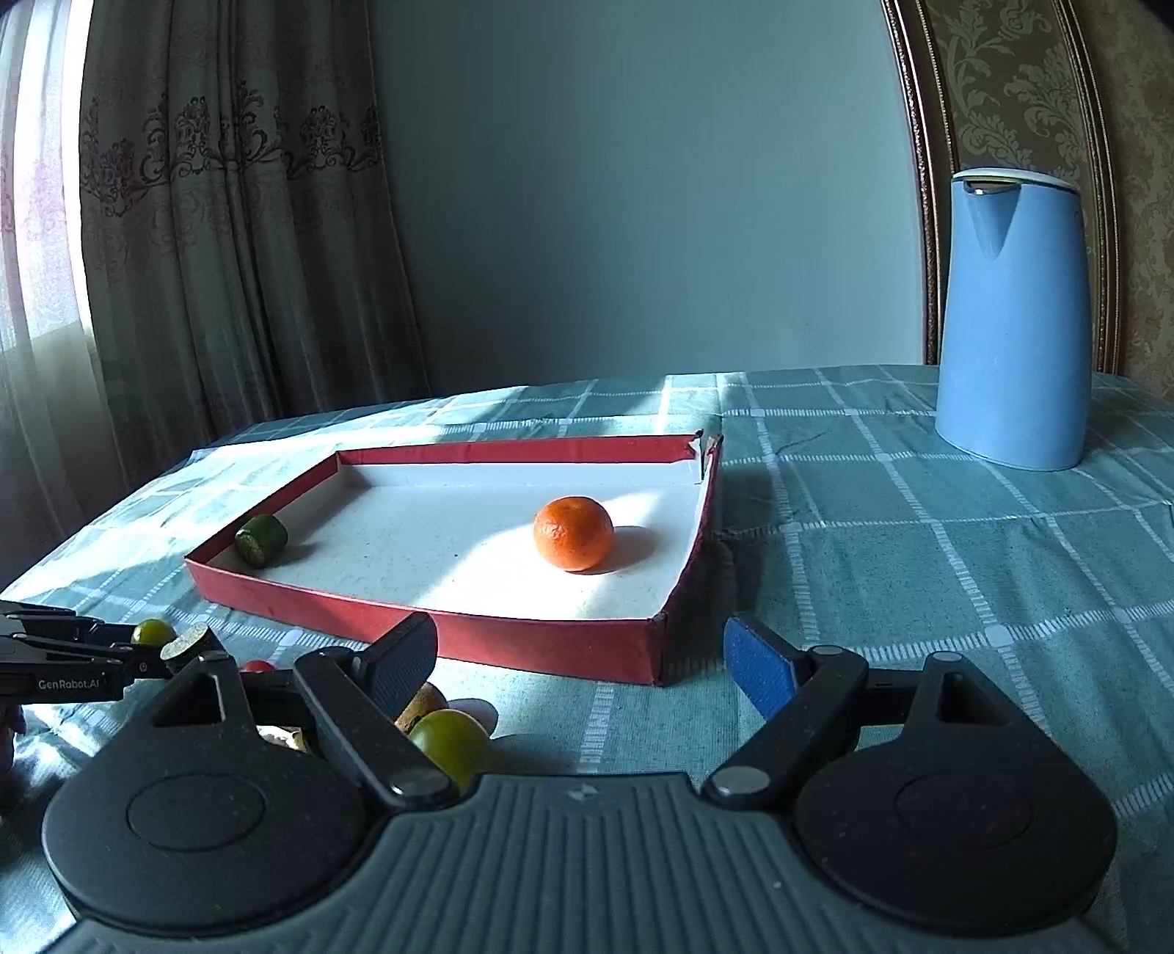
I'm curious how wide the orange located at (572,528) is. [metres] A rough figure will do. I'd put it at 0.04 metres.
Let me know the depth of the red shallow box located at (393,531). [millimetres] 366 millimetres.
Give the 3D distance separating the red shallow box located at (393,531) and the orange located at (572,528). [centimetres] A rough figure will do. That's roughly 15 centimetres.
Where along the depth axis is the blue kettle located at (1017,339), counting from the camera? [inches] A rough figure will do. The blue kettle located at (1017,339) sits about 12 inches away.
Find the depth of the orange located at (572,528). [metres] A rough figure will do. Somewhere near 0.28 metres.
